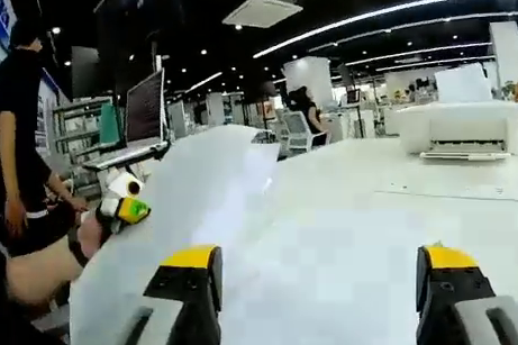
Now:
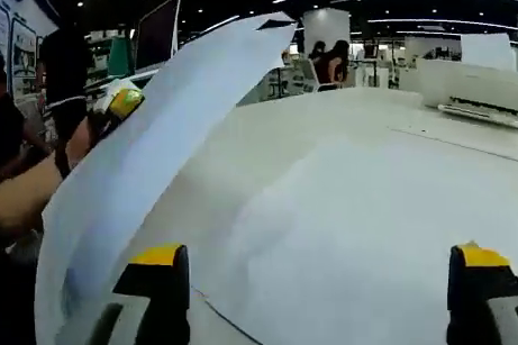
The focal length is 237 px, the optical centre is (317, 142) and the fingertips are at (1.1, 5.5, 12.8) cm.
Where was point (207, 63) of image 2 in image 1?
[204, 170]
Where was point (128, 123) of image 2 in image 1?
[140, 229]
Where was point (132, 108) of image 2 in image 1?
[140, 217]
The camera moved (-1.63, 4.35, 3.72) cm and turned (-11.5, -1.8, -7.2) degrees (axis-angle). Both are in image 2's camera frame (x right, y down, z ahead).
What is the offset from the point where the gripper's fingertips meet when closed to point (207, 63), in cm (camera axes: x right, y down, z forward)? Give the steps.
Same point in image 1: (204, 170)
Lens distortion: too large to triangulate
Estimated depth ≈ 16.4 cm
Right of the camera ≈ -8.7 cm
Down from the camera ≈ -6.2 cm
From the fingertips = (right, down, depth) - fingertips = (-8.7, -6.2, 16.4) - (1.1, 5.5, 12.8) = (-9.8, -11.7, 3.6) cm
Between the fingers? no
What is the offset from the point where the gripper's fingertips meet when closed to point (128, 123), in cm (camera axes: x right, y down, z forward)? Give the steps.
Same point in image 1: (140, 229)
Lens distortion: too large to triangulate
Estimated depth ≈ 14.8 cm
Right of the camera ≈ -15.5 cm
Down from the camera ≈ -1.6 cm
From the fingertips = (right, down, depth) - fingertips = (-15.5, -1.6, 14.8) - (1.1, 5.5, 12.8) = (-16.6, -7.1, 2.0) cm
Between the fingers? no
